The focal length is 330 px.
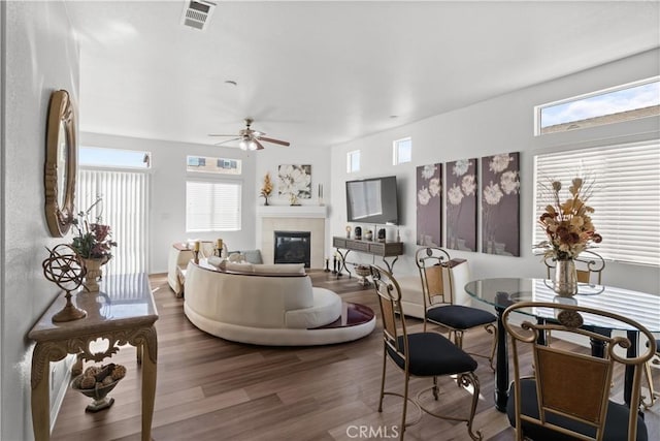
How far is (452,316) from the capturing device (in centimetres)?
262

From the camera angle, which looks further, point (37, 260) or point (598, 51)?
point (598, 51)

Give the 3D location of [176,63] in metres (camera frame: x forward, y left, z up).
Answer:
(3.38, 1.57, 1.61)

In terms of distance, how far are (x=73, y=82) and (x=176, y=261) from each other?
312 cm

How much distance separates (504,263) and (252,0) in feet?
12.8

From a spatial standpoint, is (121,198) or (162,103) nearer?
(162,103)

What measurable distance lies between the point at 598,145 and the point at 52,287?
4.84 meters

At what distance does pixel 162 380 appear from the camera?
8.66 ft

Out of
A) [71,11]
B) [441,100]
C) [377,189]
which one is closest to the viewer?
[71,11]

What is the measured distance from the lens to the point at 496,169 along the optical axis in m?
4.20

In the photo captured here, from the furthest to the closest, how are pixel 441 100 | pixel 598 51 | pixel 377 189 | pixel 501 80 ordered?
pixel 377 189 → pixel 441 100 → pixel 501 80 → pixel 598 51

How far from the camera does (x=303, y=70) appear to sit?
3.54m

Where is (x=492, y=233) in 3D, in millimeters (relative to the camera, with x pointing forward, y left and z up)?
(4258, -2100, -173)

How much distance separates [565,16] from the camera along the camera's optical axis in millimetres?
2543

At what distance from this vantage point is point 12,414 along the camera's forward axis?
1378 mm

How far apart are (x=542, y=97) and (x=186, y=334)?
484 centimetres

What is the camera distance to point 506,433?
80.7 inches

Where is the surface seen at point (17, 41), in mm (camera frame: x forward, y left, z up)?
(1394, 1324, 755)

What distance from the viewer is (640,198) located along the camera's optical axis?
3076 mm

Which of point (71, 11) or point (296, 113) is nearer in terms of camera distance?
point (71, 11)

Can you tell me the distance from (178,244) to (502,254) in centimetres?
513

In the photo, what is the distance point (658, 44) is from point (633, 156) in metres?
0.98

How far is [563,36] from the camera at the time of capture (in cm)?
282
